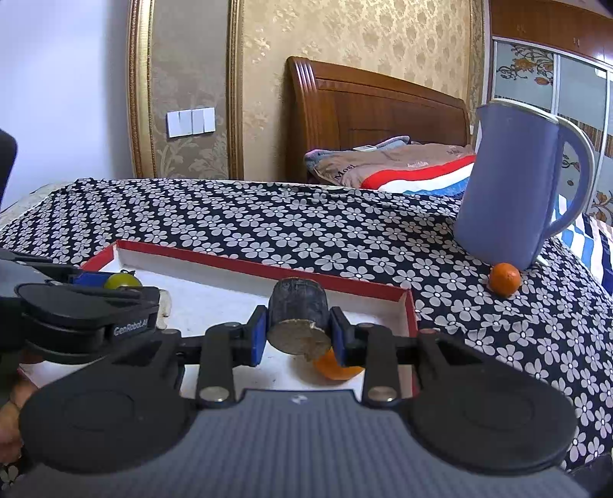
<question>How far is the point at <187, 48> from the point at <105, 75>, in cm? No need to be exact. Digits only.</question>
<answer>31</answer>
<question>Locate the flowered tablecloth and estimate the distance from the camera (cm).</question>
<answer><267, 229>, 40 cm</answer>
<question>Find the blue jug and give the pixel.</question>
<answer><509, 191></answer>
